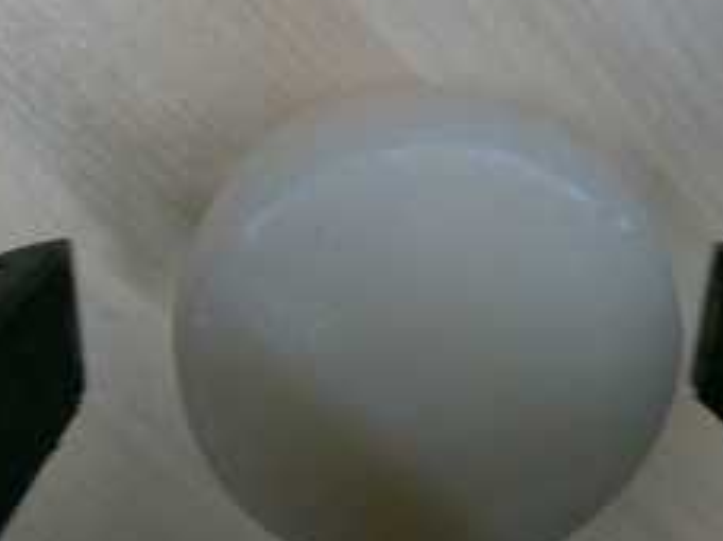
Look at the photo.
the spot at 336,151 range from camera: 8.2 cm
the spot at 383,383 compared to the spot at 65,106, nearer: The spot at 383,383
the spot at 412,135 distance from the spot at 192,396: 4.3 cm
